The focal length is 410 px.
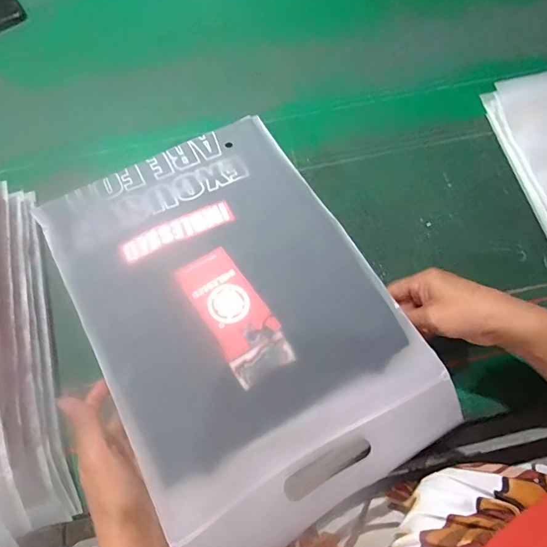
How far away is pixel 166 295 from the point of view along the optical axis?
339 millimetres

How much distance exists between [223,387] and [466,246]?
0.349m

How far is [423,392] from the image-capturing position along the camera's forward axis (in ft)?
1.086

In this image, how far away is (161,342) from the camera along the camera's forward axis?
326 millimetres

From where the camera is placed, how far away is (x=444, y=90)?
0.569 metres

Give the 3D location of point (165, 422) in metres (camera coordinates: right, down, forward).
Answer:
(-0.082, 0.113, 0.307)

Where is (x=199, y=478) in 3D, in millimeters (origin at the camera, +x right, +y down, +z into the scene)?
(-55, 153, 300)

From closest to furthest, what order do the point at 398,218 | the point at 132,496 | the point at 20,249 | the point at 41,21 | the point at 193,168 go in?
the point at 132,496, the point at 193,168, the point at 20,249, the point at 398,218, the point at 41,21

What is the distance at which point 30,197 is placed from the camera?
50.4 cm

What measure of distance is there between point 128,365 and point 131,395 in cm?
2.4

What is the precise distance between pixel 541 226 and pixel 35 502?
613mm

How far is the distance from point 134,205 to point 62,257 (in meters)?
0.081

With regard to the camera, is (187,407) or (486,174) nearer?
(187,407)

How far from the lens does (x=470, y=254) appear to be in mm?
497

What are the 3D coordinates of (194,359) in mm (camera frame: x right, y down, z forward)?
(-62, 68, 321)

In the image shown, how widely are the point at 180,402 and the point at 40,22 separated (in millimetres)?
781

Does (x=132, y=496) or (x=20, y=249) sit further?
(x=20, y=249)

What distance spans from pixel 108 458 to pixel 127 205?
0.216 metres

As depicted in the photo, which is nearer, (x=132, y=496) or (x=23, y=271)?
(x=132, y=496)

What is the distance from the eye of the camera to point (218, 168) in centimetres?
40.2

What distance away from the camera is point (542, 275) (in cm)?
48.4

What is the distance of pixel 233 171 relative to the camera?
400 mm

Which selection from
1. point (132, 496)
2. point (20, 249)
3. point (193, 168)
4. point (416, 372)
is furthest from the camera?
point (20, 249)
